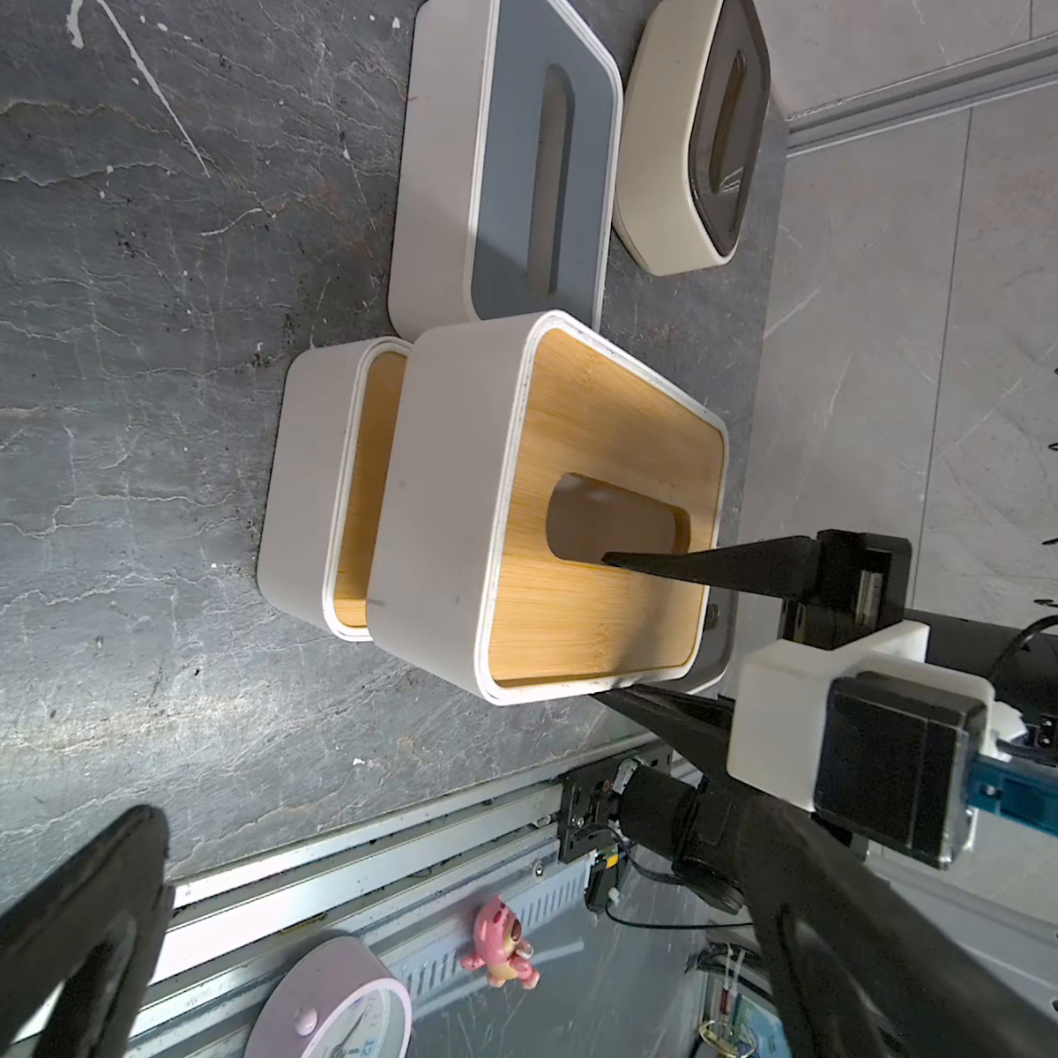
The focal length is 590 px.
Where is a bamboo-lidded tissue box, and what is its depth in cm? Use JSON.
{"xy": [555, 460], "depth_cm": 20.6}
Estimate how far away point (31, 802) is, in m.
0.22
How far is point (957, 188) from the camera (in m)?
0.70
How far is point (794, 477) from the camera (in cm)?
77.5
